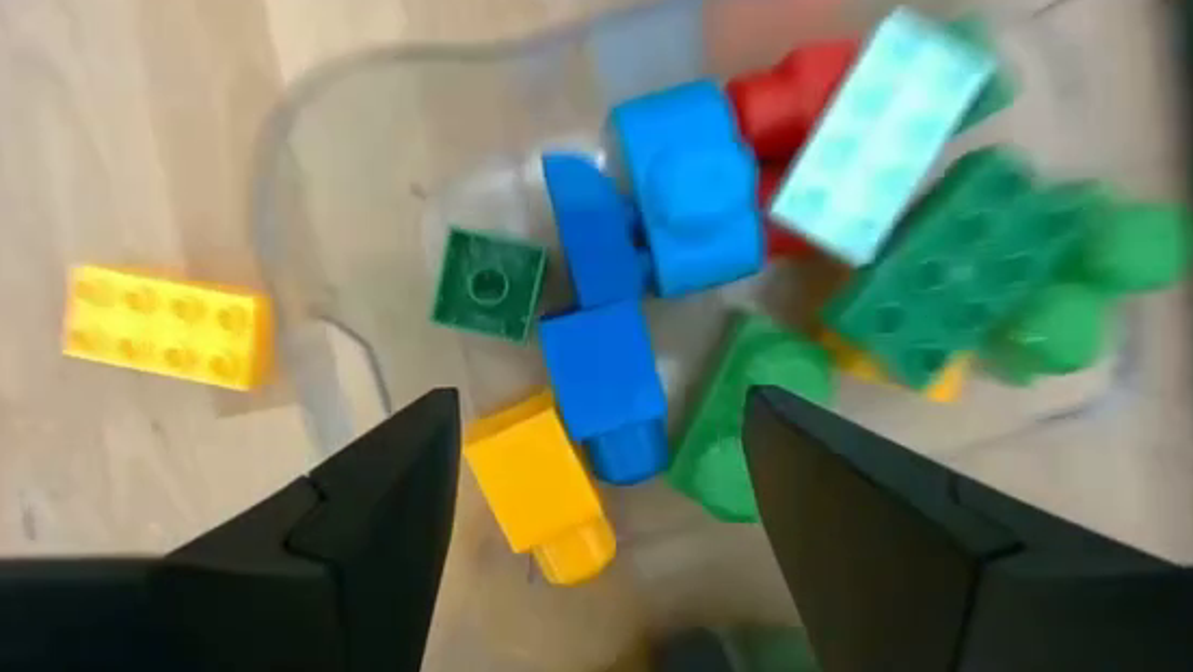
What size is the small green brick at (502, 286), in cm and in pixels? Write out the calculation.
Physical size ≈ 3.2 cm
Edges: (441, 273), (538, 295)
Size in pixels = √((538 - 441)² + (295 - 273)²) = 99 px
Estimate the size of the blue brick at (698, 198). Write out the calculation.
Physical size ≈ 5.8 cm
Edges: (667, 91), (722, 282)
Size in pixels = √((722 - 667)² + (282 - 91)²) = 199 px
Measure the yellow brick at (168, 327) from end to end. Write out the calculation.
Physical size ≈ 6.7 cm
Edges: (68, 311), (271, 344)
Size in pixels = √((271 - 68)² + (344 - 311)²) = 206 px
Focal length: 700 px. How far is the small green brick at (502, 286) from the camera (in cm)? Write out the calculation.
Depth = focal length × physical size / size in pixels = 700 × 3.2 / 99 = 22.6 cm
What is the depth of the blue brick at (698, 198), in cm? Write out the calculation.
Depth = focal length × physical size / size in pixels = 700 × 5.8 / 199 = 20.4 cm
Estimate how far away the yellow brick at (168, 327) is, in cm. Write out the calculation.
Depth = focal length × physical size / size in pixels = 700 × 6.7 / 206 = 22.8 cm
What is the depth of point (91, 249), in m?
0.25
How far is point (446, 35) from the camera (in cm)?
24.1
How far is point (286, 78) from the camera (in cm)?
24.4
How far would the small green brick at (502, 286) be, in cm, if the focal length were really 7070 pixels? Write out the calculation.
Depth = focal length × physical size / size in pixels = 7070 × 3.2 / 99 = 228.5 cm
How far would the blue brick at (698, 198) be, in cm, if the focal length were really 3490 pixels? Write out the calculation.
Depth = focal length × physical size / size in pixels = 3490 × 5.8 / 199 = 101.7 cm
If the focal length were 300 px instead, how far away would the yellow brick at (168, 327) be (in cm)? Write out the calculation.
Depth = focal length × physical size / size in pixels = 300 × 6.7 / 206 = 9.8 cm
